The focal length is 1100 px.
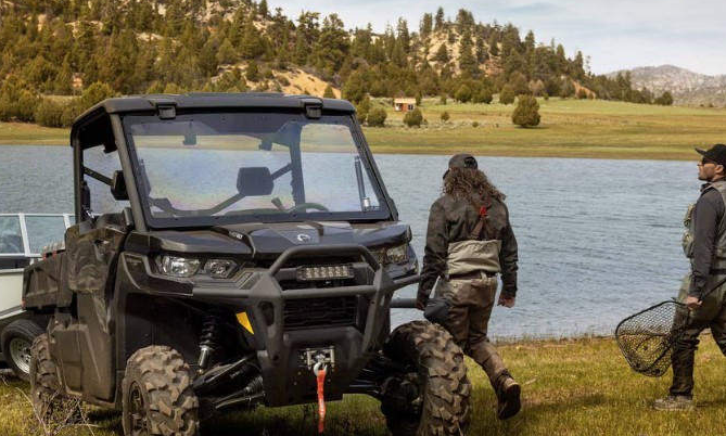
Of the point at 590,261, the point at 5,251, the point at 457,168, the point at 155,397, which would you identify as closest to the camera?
the point at 155,397

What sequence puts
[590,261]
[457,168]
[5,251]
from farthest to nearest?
[590,261] → [5,251] → [457,168]

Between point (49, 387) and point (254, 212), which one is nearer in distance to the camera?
point (254, 212)

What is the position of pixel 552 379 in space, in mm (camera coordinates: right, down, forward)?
(2116, 1798, 12319)

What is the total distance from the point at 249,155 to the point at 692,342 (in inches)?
167

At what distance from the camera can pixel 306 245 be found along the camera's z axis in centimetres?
664

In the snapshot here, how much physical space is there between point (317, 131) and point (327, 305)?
1.67 metres

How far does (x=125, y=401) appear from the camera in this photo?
273 inches

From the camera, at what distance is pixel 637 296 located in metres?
24.9

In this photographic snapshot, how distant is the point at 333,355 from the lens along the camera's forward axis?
21.9 ft

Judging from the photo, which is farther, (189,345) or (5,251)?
(5,251)

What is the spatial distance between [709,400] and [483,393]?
7.22ft

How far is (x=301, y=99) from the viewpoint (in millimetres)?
7831

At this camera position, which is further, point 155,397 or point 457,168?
point 457,168

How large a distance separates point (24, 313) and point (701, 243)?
7.91 metres

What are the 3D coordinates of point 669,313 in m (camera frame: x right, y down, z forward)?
(2.80, 0.88, 10.17)

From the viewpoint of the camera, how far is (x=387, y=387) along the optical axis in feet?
24.9

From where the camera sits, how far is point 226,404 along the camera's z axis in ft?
22.6

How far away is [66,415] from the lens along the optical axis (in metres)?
7.34

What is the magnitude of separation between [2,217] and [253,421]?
700 cm

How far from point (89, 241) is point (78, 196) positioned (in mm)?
1056

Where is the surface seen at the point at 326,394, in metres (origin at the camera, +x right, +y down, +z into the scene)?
(-0.23, 1.10, 6.82)

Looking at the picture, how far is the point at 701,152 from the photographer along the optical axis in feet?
31.5
